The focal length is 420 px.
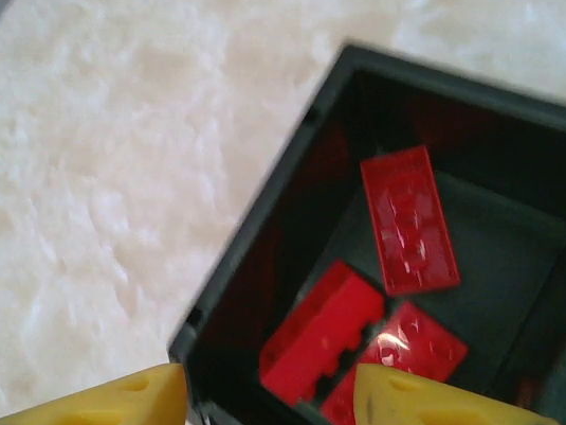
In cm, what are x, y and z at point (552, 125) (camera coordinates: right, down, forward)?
(8.6, -2.8, 13.5)

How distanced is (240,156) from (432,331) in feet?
0.496

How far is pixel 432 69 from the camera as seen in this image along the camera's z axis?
153 mm

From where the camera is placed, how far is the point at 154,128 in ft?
0.963

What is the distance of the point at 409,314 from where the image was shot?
0.604ft

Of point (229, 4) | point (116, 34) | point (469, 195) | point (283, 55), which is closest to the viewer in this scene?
point (469, 195)

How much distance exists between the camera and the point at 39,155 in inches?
12.88

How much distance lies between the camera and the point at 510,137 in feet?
0.498

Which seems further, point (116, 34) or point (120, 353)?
point (116, 34)

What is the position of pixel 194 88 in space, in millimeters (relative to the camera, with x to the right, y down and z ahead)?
(-62, -86, 292)

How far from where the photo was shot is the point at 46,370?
268 millimetres

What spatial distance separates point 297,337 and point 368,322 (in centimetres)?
3.4

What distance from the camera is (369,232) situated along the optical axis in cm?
22.0

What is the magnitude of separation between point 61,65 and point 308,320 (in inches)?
12.15

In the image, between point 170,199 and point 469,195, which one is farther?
point 170,199

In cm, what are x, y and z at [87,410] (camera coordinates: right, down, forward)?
(-3.3, 3.3, 6.7)

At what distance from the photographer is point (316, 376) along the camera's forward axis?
181 mm

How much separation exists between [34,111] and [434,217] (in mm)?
329

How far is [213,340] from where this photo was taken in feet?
0.542

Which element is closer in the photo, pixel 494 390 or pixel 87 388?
pixel 494 390

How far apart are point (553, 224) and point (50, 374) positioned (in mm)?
305

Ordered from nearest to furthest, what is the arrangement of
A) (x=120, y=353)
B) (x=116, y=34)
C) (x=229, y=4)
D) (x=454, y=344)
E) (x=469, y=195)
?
(x=454, y=344)
(x=469, y=195)
(x=120, y=353)
(x=229, y=4)
(x=116, y=34)

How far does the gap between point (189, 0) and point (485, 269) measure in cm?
27.7
